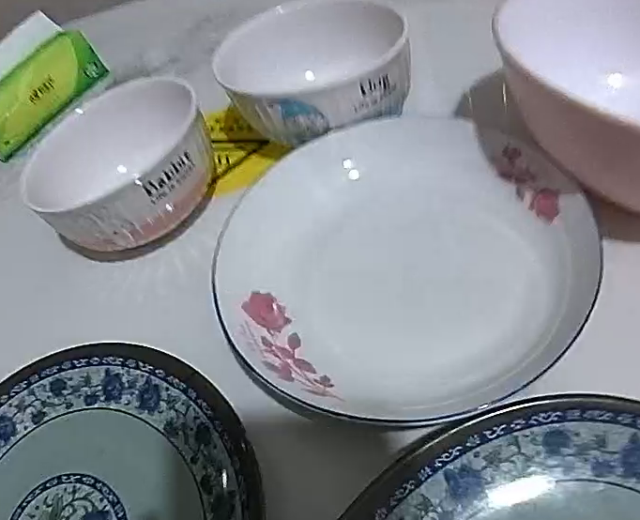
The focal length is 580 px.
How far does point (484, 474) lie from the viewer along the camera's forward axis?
188mm

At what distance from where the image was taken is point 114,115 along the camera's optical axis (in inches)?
13.77

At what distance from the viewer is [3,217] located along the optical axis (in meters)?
0.41

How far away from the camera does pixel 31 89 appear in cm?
46.3

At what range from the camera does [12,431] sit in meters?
0.25

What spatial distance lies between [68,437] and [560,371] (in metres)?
0.23

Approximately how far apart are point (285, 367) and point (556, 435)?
0.364ft

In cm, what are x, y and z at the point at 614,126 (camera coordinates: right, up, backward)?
(11.1, 5.6, -19.4)

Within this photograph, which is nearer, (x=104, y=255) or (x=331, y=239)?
(x=331, y=239)

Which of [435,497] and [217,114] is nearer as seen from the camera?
[435,497]

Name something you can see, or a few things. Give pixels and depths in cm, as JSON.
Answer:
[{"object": "green tissue box", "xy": [34, 94], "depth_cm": 46.6}, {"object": "white rose plate", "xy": [405, 264], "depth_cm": 27.6}, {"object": "yellow label", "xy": [235, 152], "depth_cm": 37.0}]

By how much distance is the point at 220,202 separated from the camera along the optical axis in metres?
0.34

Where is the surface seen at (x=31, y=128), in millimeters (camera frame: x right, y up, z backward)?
(-254, 134, -475)

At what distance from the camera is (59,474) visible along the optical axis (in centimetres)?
23.6

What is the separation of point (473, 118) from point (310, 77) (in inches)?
4.31

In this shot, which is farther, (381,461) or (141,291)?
(141,291)

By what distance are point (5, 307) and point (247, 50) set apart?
22.9 cm

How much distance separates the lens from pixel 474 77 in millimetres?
366
